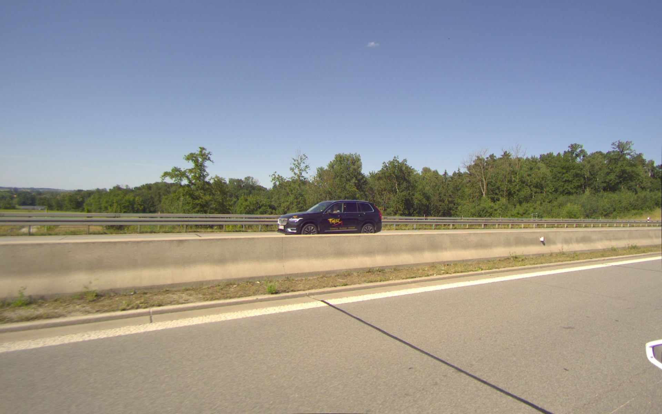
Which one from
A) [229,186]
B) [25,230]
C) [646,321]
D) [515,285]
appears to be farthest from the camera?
[229,186]

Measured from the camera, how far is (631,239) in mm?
15966

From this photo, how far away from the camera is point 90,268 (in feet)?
17.7

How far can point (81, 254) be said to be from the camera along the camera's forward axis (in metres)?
5.36

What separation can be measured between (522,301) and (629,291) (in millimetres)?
2786

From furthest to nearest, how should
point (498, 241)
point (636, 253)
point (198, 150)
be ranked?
1. point (198, 150)
2. point (636, 253)
3. point (498, 241)

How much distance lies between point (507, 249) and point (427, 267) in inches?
157

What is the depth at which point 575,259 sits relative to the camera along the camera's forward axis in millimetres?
11225

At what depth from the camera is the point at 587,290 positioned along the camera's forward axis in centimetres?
661

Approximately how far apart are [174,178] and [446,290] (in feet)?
204

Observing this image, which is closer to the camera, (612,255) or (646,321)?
(646,321)

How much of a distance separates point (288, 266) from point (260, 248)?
0.68 meters

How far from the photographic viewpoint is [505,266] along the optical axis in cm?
925

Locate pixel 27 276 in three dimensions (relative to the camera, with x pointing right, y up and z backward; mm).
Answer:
(-4491, -948, -4983)

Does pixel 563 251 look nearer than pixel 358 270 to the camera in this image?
No

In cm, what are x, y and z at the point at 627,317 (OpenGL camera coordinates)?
(428, -152, -494)

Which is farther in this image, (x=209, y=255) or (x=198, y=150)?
(x=198, y=150)

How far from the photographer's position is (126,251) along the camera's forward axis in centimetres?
564

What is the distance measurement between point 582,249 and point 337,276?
11194mm

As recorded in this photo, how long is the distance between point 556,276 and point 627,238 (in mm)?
11555

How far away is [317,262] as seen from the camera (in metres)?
7.36

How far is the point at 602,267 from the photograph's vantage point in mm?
9310

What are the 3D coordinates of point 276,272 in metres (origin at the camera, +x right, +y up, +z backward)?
(-1.16, -1.21, -6.84)
